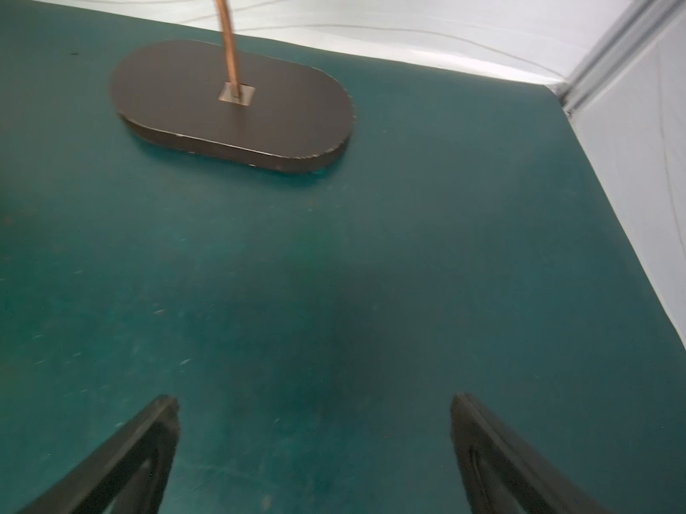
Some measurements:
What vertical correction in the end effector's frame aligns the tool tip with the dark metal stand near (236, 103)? You'd move 0.084 metres up.
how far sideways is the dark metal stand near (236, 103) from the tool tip That's 0.067 metres left.
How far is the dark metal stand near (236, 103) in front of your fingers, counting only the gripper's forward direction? That'd be 0.230 metres.
